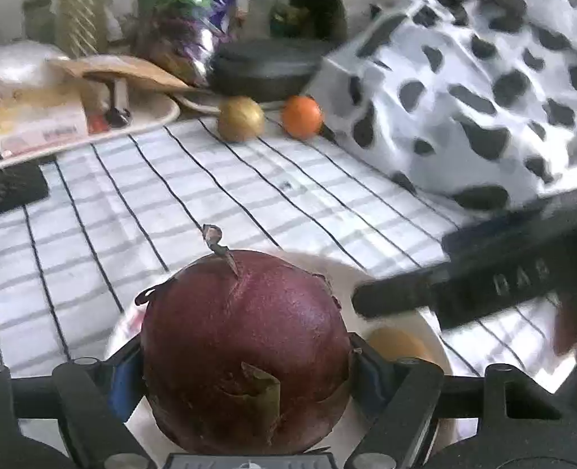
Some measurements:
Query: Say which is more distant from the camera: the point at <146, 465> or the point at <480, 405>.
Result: the point at <480, 405>
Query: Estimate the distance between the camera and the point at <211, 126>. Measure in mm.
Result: about 501 millimetres
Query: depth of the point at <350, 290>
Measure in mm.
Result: about 289 millimetres
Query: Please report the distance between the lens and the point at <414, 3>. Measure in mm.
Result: about 529 millimetres
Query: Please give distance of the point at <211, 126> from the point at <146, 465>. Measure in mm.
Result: about 481 millimetres
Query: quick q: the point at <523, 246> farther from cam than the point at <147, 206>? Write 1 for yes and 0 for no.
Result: 0
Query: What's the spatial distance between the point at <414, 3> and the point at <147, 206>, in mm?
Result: about 474 millimetres
